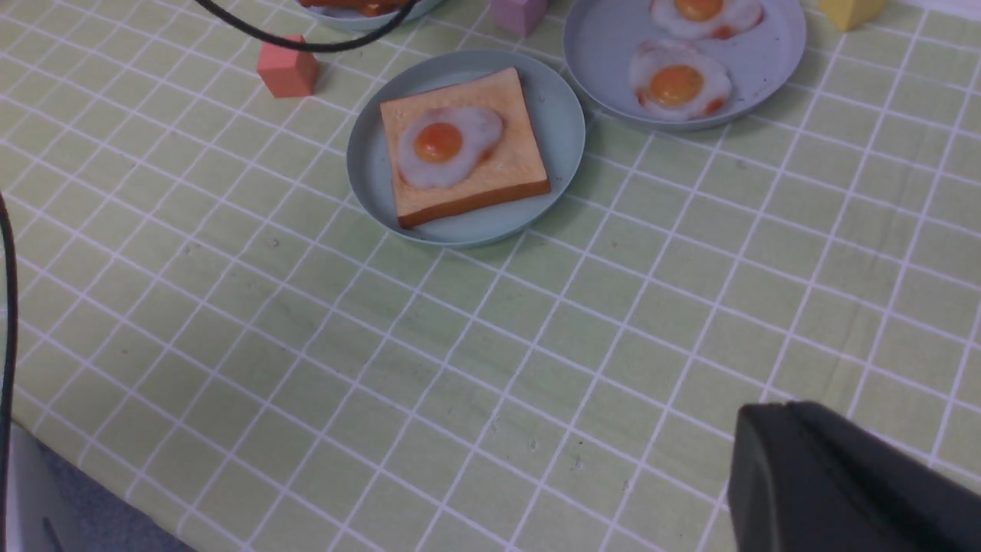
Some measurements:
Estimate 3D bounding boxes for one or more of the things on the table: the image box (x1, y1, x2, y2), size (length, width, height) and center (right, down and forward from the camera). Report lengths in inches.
gray plate: [346, 50, 586, 247]; [7.0, 6.9, 0.6]; [-0.8, -4.1, 21.6] in

